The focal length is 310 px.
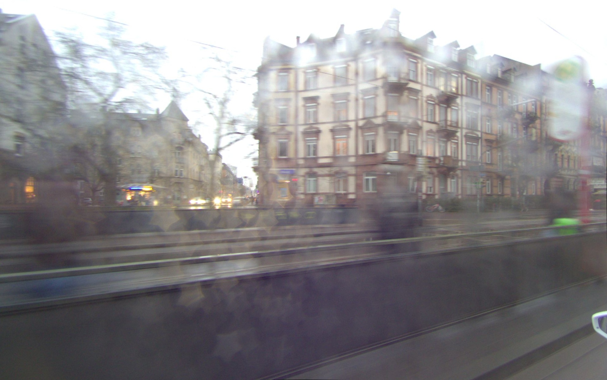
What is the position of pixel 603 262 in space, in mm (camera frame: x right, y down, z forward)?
(4879, 1104, 5103)

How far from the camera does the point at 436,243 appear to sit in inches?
130

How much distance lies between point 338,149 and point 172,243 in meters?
26.0

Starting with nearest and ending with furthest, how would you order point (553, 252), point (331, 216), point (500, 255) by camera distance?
point (500, 255), point (553, 252), point (331, 216)

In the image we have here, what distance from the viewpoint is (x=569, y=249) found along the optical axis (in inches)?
180

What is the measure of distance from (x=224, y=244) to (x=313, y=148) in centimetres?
3067

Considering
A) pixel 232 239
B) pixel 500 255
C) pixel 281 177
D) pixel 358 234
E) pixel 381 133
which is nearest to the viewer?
pixel 500 255

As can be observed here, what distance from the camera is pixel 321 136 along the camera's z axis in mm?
33695

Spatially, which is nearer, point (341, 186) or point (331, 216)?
point (331, 216)

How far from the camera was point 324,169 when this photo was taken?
110 ft

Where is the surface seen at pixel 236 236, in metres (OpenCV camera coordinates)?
(-2.25, 1.37, 10.05)

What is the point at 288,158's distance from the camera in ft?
114

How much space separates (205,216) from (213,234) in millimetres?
1367

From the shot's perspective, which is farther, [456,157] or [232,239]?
[456,157]

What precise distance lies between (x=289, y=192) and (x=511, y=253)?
3123 cm

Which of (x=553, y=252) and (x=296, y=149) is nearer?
(x=553, y=252)

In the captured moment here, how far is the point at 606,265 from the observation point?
5419 mm

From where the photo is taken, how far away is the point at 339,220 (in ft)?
46.7

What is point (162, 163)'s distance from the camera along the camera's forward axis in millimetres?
51142

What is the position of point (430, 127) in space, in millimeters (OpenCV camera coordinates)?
(13209, -6613, 33111)

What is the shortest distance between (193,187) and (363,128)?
170 feet

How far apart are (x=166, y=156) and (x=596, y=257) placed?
219ft

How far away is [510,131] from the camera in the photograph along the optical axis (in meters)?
41.9
